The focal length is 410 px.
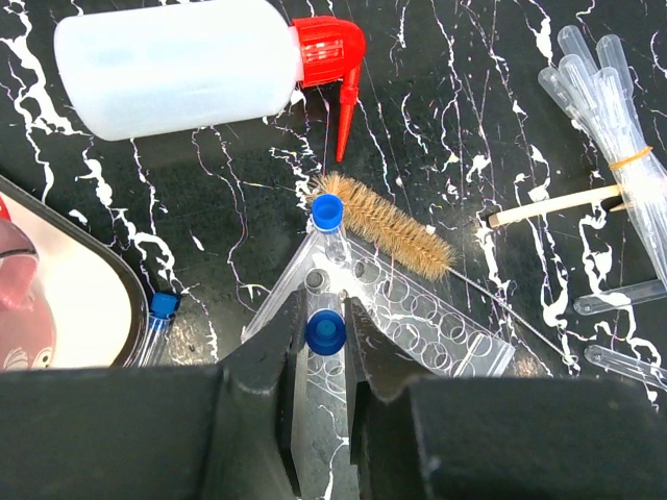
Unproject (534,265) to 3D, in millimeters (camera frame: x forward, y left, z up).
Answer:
(266, -131, -7)

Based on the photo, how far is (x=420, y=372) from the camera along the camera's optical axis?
8.2 centimetres

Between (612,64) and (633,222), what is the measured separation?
0.320 ft

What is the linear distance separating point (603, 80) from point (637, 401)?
26.7cm

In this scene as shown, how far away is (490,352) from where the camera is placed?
23.8 centimetres

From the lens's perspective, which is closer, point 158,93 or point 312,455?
point 158,93

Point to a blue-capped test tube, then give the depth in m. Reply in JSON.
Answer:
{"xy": [325, 333], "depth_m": 0.127}

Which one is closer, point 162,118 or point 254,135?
point 162,118

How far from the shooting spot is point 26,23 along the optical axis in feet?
0.762

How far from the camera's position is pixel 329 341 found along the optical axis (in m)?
0.127

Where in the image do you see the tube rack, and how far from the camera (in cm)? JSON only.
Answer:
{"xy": [438, 333], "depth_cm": 25.4}

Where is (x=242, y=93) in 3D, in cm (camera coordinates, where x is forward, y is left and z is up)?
(20.9, 4.8, 8.3)

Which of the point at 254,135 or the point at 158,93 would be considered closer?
the point at 158,93

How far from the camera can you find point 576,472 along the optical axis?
30 millimetres

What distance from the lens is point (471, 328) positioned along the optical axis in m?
0.257

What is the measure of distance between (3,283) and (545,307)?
0.301 m

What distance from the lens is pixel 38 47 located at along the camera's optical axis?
23.3 centimetres

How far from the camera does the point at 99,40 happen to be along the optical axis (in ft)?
0.605

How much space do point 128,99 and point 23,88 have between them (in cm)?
9.1
